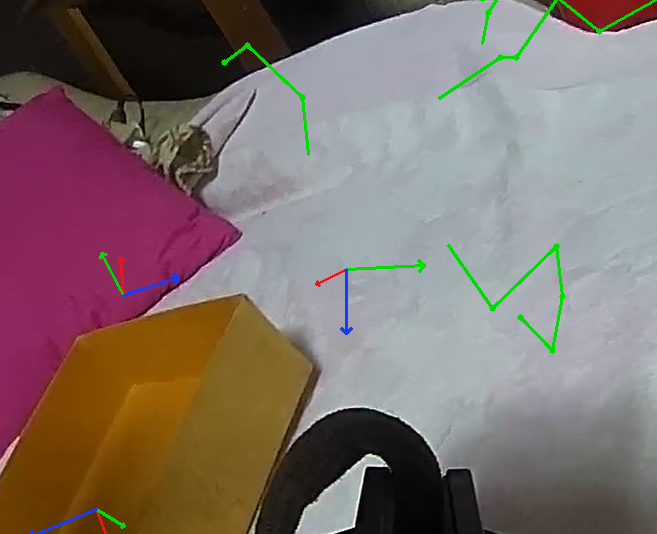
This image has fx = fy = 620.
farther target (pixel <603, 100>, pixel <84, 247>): pixel <84, 247>
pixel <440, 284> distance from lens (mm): 360
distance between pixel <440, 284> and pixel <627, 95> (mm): 231
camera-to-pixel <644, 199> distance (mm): 314
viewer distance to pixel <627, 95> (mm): 427
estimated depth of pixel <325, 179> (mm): 645
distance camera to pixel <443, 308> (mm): 342
